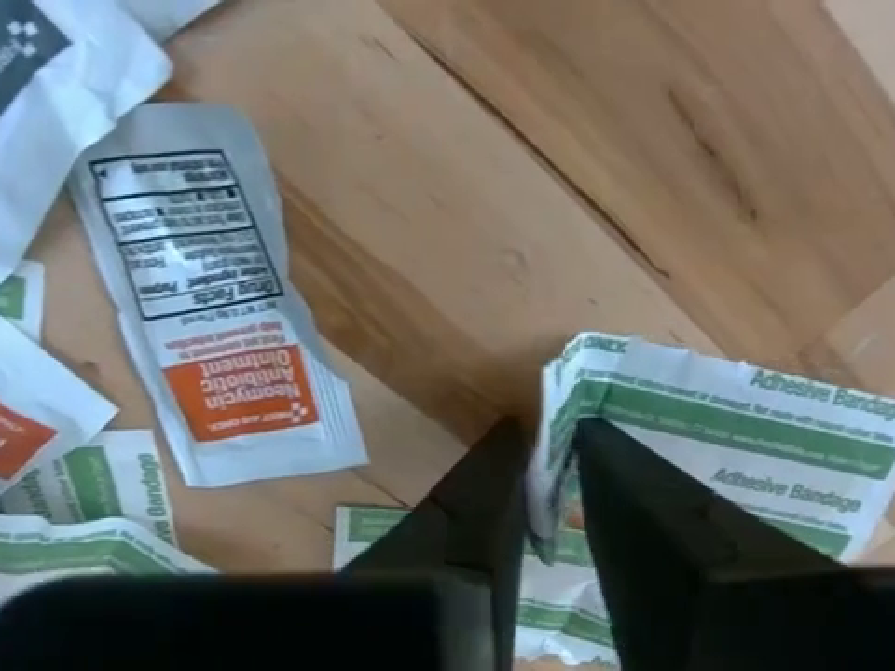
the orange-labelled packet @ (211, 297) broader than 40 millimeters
No
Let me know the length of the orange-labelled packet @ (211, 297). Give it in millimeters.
Probably 46 millimeters.
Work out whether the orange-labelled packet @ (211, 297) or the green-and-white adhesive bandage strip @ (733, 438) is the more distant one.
The green-and-white adhesive bandage strip is deeper.
